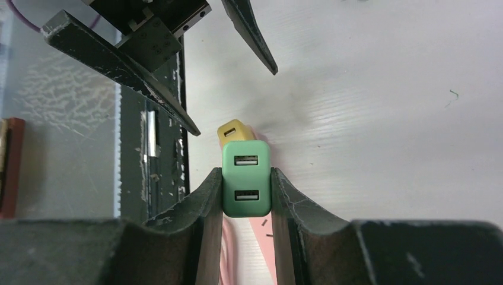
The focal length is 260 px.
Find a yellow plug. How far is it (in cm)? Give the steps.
Position in the image: (233, 132)
Edges: (218, 135), (250, 128)
Span in the image = √((250 - 218)² + (135 - 128)²) = 33 px
Real span ≈ 3.3 cm
Depth = focal length × real span / span in the image = 260 × 3.3 / 33 = 26.0 cm
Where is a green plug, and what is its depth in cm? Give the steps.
Position in the image: (245, 154)
Edges: (245, 141), (247, 217)
Span in the image = √((247 - 245)² + (217 - 141)²) = 76 px
Real span ≈ 3.9 cm
Depth = focal length × real span / span in the image = 260 × 3.9 / 76 = 13.3 cm
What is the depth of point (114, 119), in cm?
40.9
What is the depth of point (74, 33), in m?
0.156
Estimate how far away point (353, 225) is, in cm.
3.5
